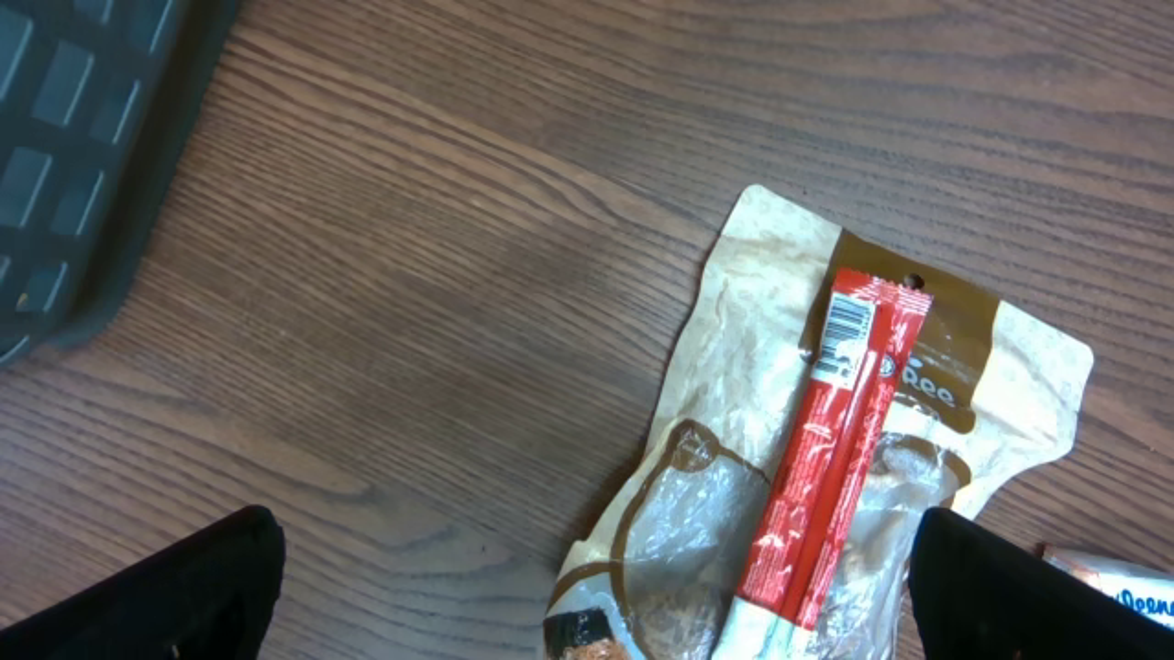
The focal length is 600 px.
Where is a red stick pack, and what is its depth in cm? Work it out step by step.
Location: (877, 310)
Edge pixels: (769, 609), (886, 280)
Apparent size = sqrt((886 - 769)^2 + (609 - 280)^2) = 349 px
True size ≈ 12.5 cm
Depth = focal length * true size / apparent size = 600 * 12.5 / 349 = 21.5 cm
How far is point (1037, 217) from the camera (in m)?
0.246
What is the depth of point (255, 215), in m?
0.267
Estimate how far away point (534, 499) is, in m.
0.258
